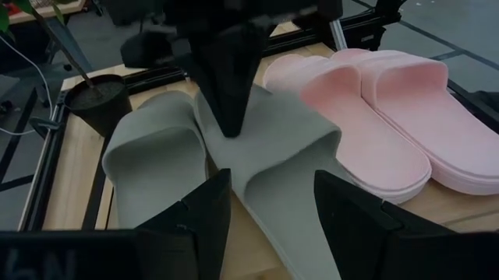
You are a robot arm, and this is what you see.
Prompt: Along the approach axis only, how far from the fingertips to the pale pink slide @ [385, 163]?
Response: 11 centimeters along the approach axis.

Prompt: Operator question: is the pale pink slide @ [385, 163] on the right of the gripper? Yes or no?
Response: Yes.

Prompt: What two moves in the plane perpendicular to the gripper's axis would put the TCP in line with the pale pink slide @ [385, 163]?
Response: Shift 11 centimeters right and 4 centimeters down.

